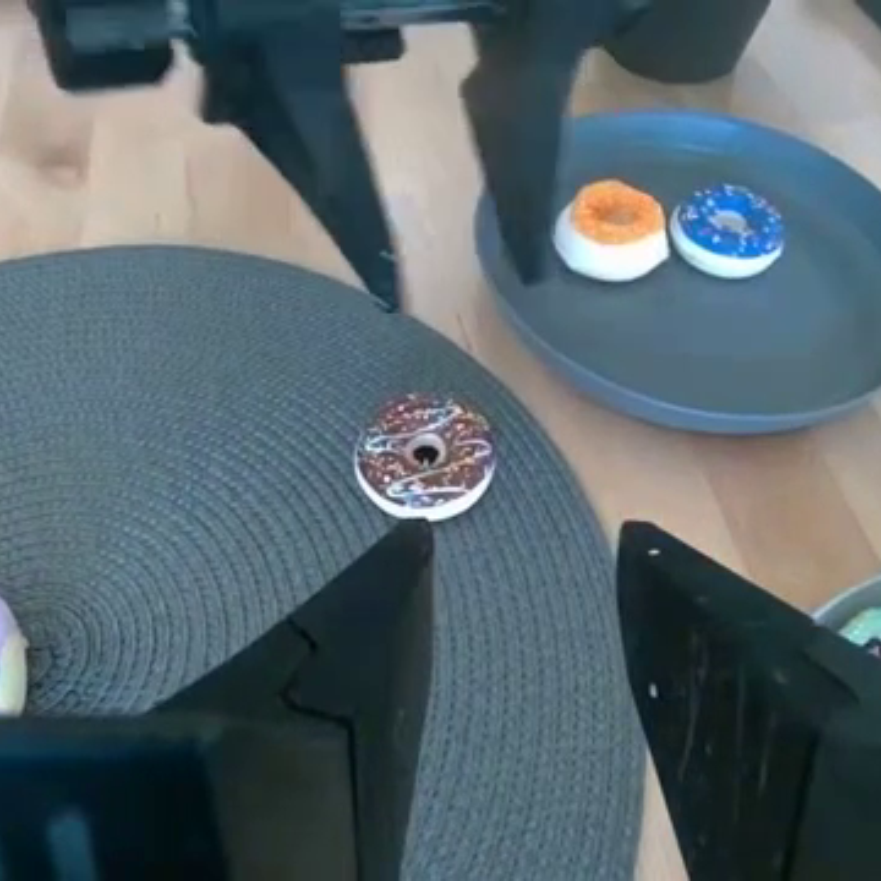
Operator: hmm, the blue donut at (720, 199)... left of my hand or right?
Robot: right
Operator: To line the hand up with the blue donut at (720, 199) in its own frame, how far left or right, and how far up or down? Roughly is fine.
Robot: 11cm right, then 3cm up
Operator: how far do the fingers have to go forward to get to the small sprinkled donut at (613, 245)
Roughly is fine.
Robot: 24cm
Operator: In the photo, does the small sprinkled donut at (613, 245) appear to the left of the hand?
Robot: no
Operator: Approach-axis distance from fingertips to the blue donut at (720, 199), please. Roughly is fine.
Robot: 28cm
